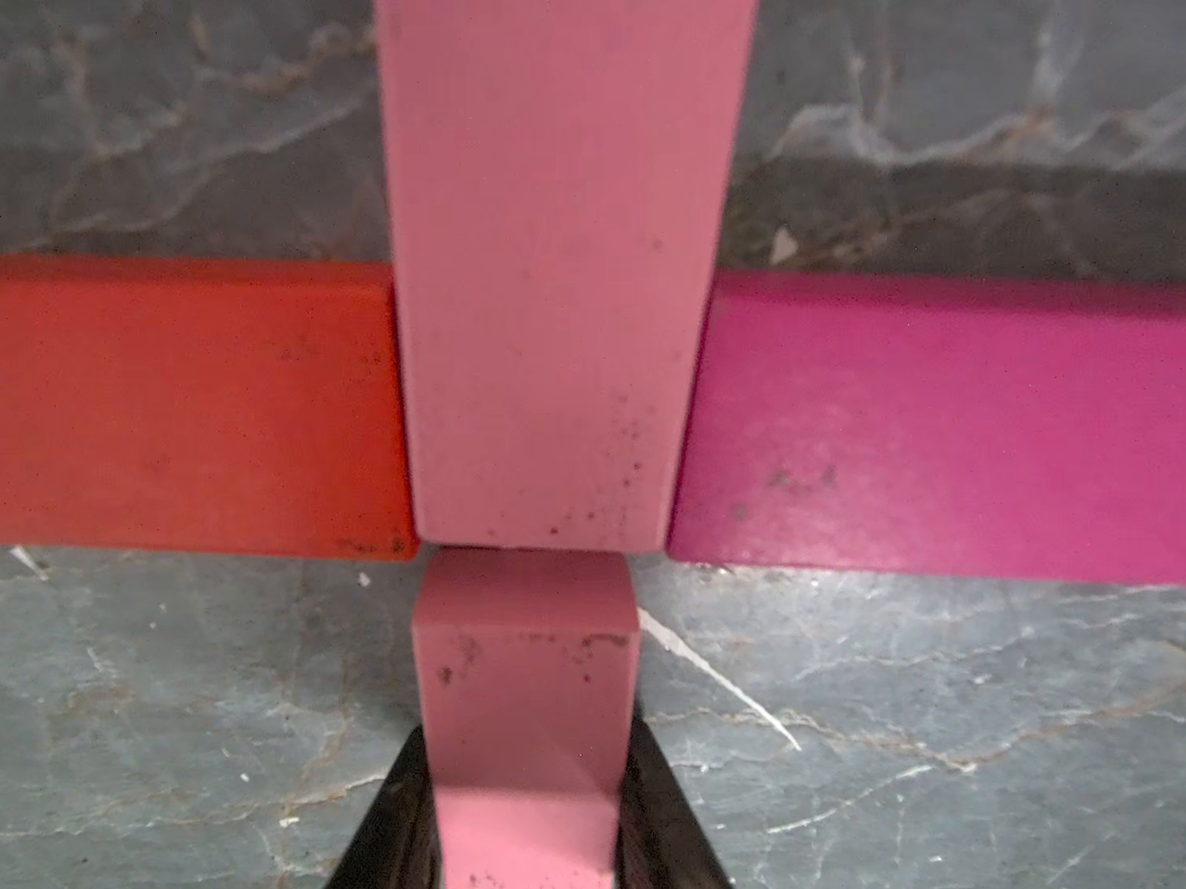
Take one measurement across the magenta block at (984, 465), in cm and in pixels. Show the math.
Real size: about 3.0 cm
Edges: (979, 576), (993, 281)
Size in the image = sqrt((993 - 979)^2 + (576 - 281)^2) = 295 px
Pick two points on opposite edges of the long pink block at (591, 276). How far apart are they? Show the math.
Real size: about 2.8 cm
Edges: (394, 276), (712, 276)
Size in the image = 712 - 394 = 318 px
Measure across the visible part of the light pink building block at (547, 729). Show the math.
Real size: about 2.8 cm
Edges: (425, 726), (628, 732)
Size in the image = sqrt((628 - 425)^2 + (732 - 726)^2) = 203 px
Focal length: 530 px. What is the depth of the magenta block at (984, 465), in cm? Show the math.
Distance from the camera = focal length * real size / size in the image = 530 * 3.0 / 295 = 5.4 cm
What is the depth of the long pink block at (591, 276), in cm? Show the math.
Distance from the camera = focal length * real size / size in the image = 530 * 2.8 / 318 = 4.7 cm
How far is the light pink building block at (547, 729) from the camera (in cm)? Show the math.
Distance from the camera = focal length * real size / size in the image = 530 * 2.8 / 203 = 7.3 cm
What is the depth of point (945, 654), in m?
0.084
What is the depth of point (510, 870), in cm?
8.3
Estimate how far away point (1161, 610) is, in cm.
7.9
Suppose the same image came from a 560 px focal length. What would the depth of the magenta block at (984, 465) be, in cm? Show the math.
Distance from the camera = focal length * real size / size in the image = 560 * 3.0 / 295 = 5.7 cm
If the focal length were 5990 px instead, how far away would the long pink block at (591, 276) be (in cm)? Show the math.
Distance from the camera = focal length * real size / size in the image = 5990 * 2.8 / 318 = 52.7 cm
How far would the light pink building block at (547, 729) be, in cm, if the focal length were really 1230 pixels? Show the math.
Distance from the camera = focal length * real size / size in the image = 1230 * 2.8 / 203 = 17.0 cm
